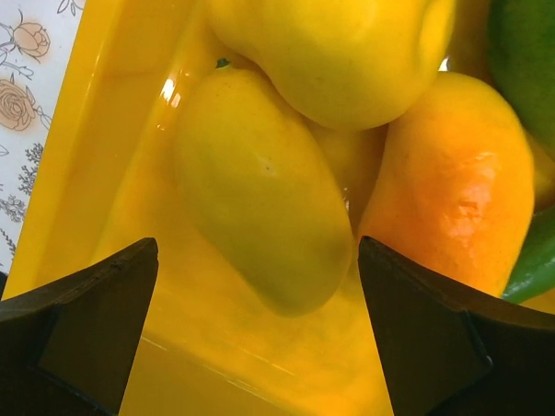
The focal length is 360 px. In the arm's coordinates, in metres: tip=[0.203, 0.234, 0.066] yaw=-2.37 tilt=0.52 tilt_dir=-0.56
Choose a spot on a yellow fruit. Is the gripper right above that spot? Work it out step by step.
Yellow fruit: pixel (260, 186)
Where the gripper would land: (257, 245)
Gap right in the picture ≈ 0.002 m
Gap up in the picture ≈ 0.028 m
Picture right, in the arm's axes = (cos(yaw), sin(yaw)) = (cos(-2.37), sin(-2.37)) = (-0.717, -0.697)
Picture up, in the arm's axes = (-sin(yaw), cos(yaw)) = (0.697, -0.717)
Move = gap right × picture right + gap up × picture up = 0.002 × (-0.717, -0.697) + 0.028 × (0.697, -0.717) = (0.018, -0.021) m
Goal = tip + move = (0.203, 0.234) + (0.018, -0.021) = (0.221, 0.213) m
Length of the move = √(0.018² + (-0.021)²) = 0.028 m
Lined up (within 0.02 m)? 0.028 ≥ 0.02, so no
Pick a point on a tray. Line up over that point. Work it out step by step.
Tray: pixel (77, 158)
Where the gripper would land: (257, 245)
Gap right in the picture ≈ -0.068 m
Gap up in the picture ≈ 0.036 m
Picture right, in the arm's axes = (cos(yaw), sin(yaw)) = (cos(-2.37), sin(-2.37)) = (-0.717, -0.697)
Picture up, in the arm's axes = (-sin(yaw), cos(yaw)) = (0.697, -0.717)
Move = gap right × picture right + gap up × picture up = -0.068 × (-0.717, -0.697) + 0.036 × (0.697, -0.717) = (0.074, 0.022) m
Goal = tip + move = (0.203, 0.234) + (0.074, 0.022) = (0.277, 0.256) m
Length of the move = √(0.074² + 0.022²) = 0.077 m
Lined up before the move (within 0.02 m)? 0.077 ≥ 0.02, so no
